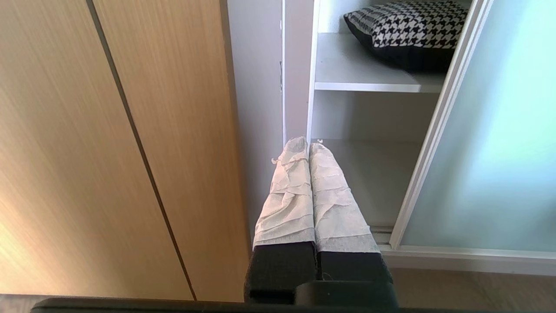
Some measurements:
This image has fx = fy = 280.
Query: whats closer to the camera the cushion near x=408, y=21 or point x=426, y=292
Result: The cushion near x=408, y=21.
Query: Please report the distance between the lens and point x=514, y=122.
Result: Approximately 550 millimetres.
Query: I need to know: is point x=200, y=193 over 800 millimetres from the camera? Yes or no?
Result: No.
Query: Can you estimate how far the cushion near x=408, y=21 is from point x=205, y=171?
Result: Approximately 511 millimetres.
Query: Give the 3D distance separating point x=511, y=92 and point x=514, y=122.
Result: Approximately 71 millimetres.
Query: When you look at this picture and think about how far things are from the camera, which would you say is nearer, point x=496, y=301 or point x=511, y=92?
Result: Point x=511, y=92.
